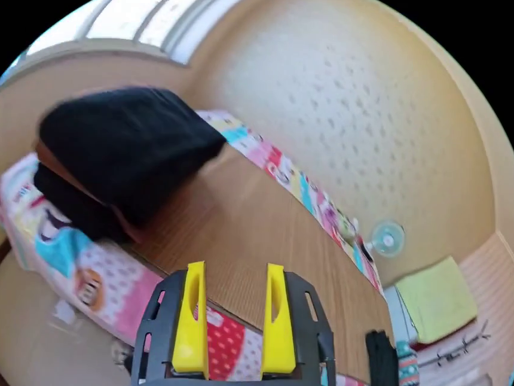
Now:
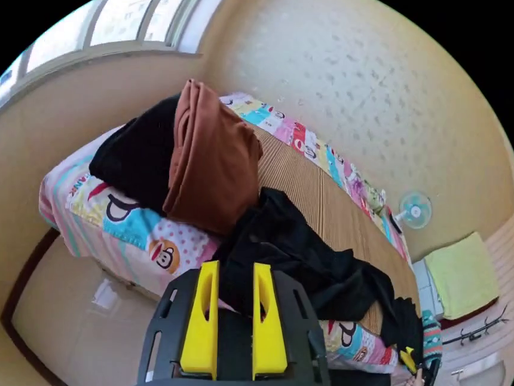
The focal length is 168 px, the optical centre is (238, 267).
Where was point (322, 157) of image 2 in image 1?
[295, 184]
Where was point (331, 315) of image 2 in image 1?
hidden
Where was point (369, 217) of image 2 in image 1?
[340, 246]
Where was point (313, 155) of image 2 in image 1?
[286, 181]
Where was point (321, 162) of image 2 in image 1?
[294, 189]
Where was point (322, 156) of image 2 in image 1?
[295, 183]
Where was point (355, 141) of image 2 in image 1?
[330, 169]
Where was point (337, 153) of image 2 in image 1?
[311, 181]
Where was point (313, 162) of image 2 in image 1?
[285, 188]
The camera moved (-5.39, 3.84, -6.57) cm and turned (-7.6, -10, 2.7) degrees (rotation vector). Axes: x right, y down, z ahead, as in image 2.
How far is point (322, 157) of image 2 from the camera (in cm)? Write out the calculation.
In image 1: (295, 184)
Lens distortion: too large to triangulate
Estimated depth ≈ 94.5 cm
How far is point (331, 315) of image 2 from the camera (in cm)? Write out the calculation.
In image 1: hidden, so can't triangulate
Estimated depth ≈ 40.2 cm
